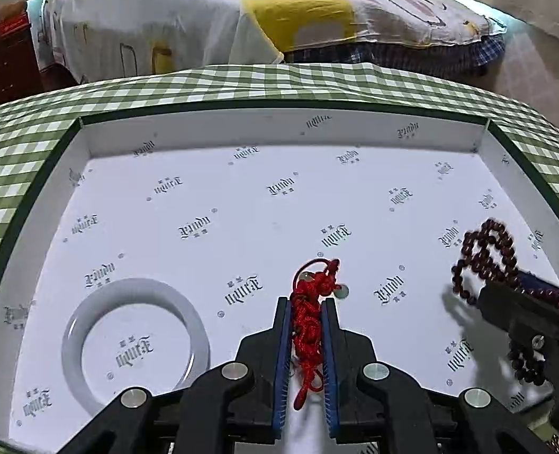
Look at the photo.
* **estimated depth of the spot at pixel x=520, y=210:** 8 inches
* **range to the spot at pixel x=156, y=52:** 20 inches
* **distance from camera to the spot at pixel x=329, y=89:** 13 inches
